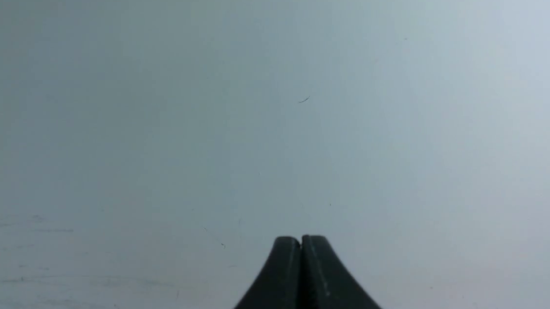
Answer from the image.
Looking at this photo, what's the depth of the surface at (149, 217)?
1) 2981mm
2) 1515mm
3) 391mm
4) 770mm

4) 770mm

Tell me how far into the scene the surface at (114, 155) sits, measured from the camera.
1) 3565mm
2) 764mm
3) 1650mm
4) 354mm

2) 764mm

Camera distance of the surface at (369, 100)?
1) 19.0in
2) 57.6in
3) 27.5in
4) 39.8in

3) 27.5in

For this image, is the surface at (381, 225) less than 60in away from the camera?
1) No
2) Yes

2) Yes

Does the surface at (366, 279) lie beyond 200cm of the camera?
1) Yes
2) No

2) No

